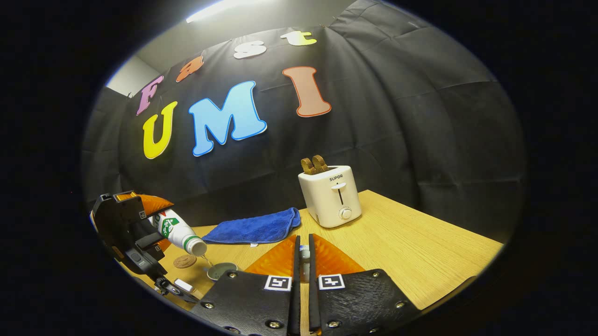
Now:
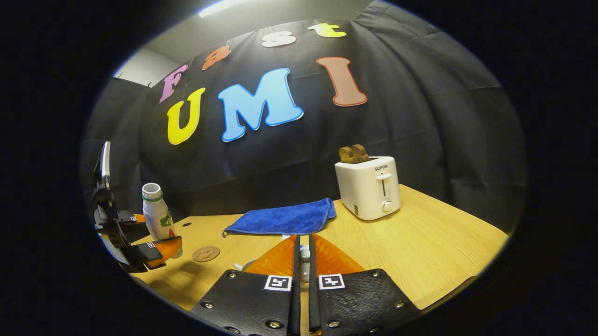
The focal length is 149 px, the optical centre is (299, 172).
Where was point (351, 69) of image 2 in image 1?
[316, 79]
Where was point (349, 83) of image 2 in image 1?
[314, 93]
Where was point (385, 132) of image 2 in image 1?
[349, 140]
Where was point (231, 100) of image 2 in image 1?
[200, 114]
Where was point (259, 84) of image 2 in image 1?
[226, 98]
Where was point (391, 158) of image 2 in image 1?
[348, 167]
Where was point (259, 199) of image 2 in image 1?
[231, 210]
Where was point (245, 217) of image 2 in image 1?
[218, 228]
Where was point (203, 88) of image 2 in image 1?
[176, 102]
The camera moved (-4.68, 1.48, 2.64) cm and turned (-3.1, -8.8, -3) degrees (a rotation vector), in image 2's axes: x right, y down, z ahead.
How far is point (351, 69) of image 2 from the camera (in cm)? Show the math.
Same point in image 1: (316, 79)
Lens distortion: too large to triangulate
Depth by eye ≈ 53.3 cm
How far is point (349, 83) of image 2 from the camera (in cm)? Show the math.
Same point in image 1: (314, 93)
Lens distortion: too large to triangulate
Depth by eye ≈ 54.2 cm
